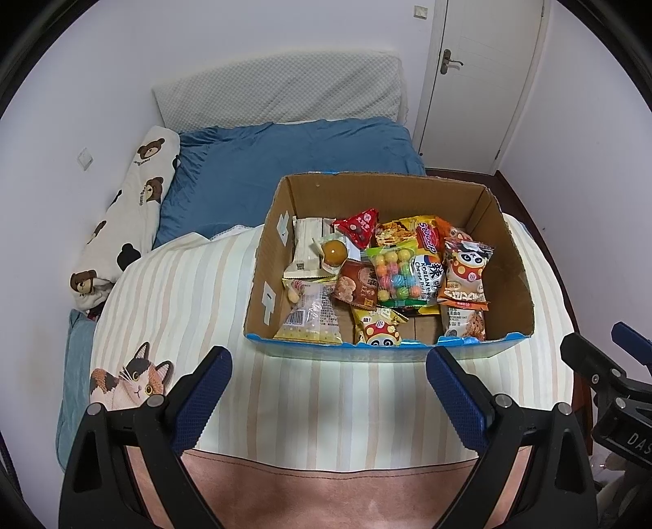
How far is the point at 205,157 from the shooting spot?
1.112m

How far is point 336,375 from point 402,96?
5.143 feet

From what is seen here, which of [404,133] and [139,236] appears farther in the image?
[404,133]

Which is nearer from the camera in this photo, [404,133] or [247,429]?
[247,429]

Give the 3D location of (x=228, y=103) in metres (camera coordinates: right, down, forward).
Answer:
(-0.576, -0.998, 1.133)

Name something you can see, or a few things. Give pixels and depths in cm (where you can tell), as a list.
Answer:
- box (481,354)
- candy bag (393,273): 31.6 cm

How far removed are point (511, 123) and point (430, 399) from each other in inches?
82.10

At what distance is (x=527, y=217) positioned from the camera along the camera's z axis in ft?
4.757

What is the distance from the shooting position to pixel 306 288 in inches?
12.56

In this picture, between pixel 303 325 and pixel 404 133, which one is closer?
pixel 303 325

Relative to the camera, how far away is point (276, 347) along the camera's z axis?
0.847ft

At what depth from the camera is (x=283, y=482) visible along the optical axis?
241 millimetres

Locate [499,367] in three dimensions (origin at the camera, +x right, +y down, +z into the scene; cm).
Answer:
(25.2, 13.6, 28.5)

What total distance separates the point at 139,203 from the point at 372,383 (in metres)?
1.134

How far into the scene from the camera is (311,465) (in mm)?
252

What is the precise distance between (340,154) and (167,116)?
1137 millimetres

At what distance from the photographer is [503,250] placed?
29.1cm

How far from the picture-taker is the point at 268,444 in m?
0.263
